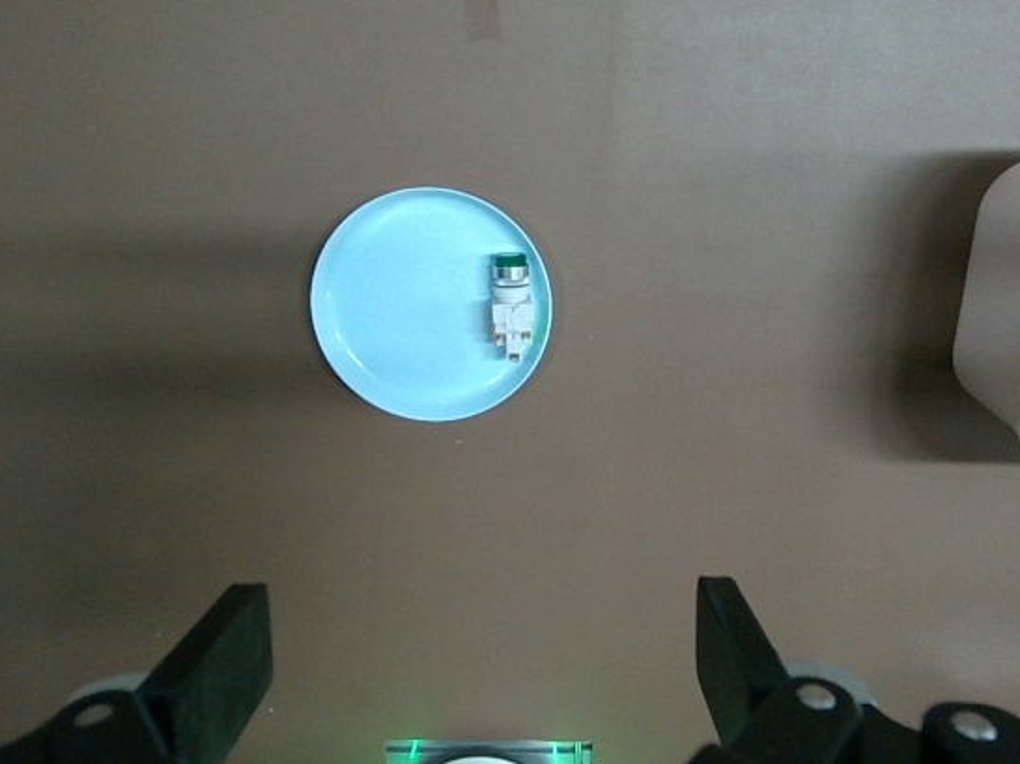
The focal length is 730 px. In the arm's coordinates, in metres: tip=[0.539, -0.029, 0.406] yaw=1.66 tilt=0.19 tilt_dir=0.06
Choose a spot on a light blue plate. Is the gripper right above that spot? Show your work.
Light blue plate: pixel (400, 282)
Going straight down, the gripper lands at: (520, 262)
Error right in the image: about -0.095 m
Error up in the image: about -0.017 m
Image right, in the arm's axes = (cos(yaw), sin(yaw)) = (cos(1.66), sin(1.66)) = (-0.089, 0.996)
Image up, in the arm's axes = (-sin(yaw), cos(yaw)) = (-0.996, -0.089)
Move = error right * image right + error up * image up = -0.095 * (-0.089, 0.996) + (-0.017) * (-0.996, -0.089) = (0.025, -0.093) m
Target = tip + move = (0.539, -0.029) + (0.025, -0.093) = (0.564, -0.122) m
Distance to move = sqrt(0.025^2 + (-0.093)^2) = 0.096 m
Lined up (within 0.02 m)? 0.096 >= 0.02, so no
